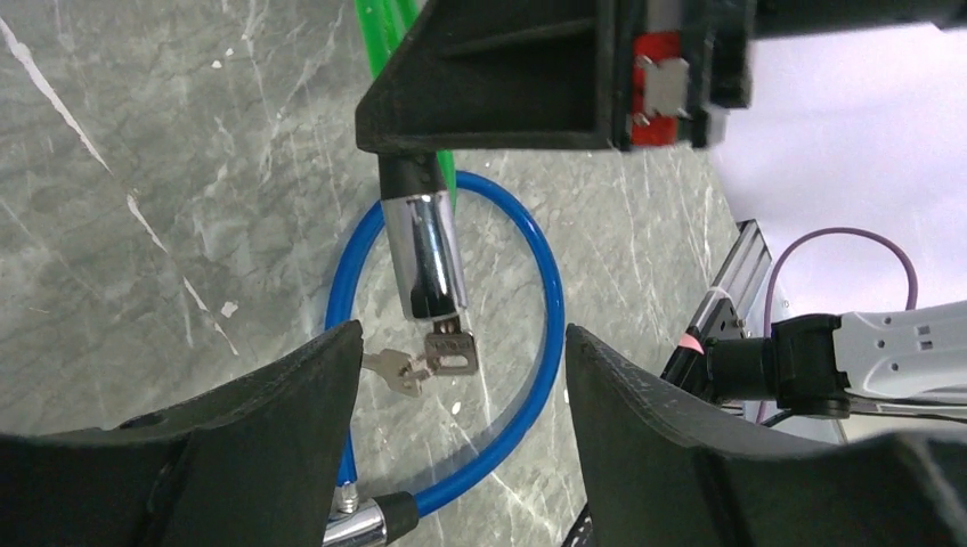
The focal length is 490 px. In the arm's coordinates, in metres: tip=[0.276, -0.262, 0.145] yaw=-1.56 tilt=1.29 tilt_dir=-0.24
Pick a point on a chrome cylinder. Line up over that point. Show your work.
Chrome cylinder: at (421, 230)
Going straight down, the gripper lands at: (438, 339)
Gap right in the picture ≈ -0.018 m
Gap up in the picture ≈ 0.028 m
Picture right, in the arm's axes = (cos(yaw), sin(yaw)) = (cos(-1.56), sin(-1.56)) = (0.011, -1.000)
Picture up, in the arm's axes = (-sin(yaw), cos(yaw)) = (1.000, 0.011)
Move = gap right × picture right + gap up × picture up = -0.018 × (0.011, -1.000) + 0.028 × (1.000, 0.011) = (0.028, 0.018) m
Goal = tip + move = (0.276, -0.262) + (0.028, 0.018) = (0.304, -0.244) m
Distance to move = √(0.028² + 0.018²) = 0.033 m
Lined up to begin with (within 0.02 m)? 0.033 ≥ 0.02, so no
